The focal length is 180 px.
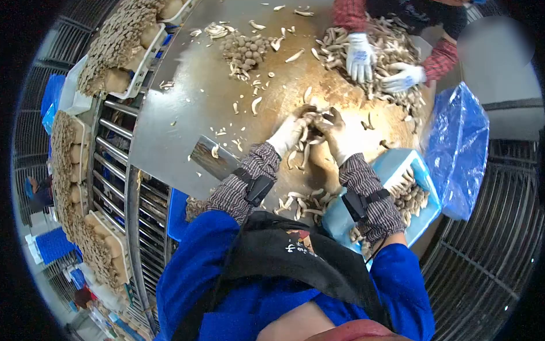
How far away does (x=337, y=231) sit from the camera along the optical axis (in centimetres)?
50.0

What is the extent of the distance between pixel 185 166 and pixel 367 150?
2.312 feet

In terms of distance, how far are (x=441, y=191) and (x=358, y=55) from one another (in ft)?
1.97

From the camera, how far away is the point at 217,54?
0.58 m

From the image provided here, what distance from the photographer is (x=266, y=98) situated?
23.29 inches

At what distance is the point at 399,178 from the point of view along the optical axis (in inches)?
18.96

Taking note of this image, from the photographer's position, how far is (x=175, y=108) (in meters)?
0.61

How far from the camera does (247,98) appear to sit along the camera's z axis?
59.2 cm

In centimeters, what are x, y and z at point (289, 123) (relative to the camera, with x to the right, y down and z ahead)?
(4.5, -12.4, 45.1)

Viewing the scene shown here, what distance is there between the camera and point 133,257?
795 mm

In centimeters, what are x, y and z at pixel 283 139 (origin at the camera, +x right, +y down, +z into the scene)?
(2.8, -8.0, 44.8)

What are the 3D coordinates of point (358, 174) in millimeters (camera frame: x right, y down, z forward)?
(203, 9, 387)

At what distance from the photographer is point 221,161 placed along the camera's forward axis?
61.8 cm

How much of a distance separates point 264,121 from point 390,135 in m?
0.49

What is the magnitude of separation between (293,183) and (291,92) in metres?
0.33

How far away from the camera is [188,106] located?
605 millimetres
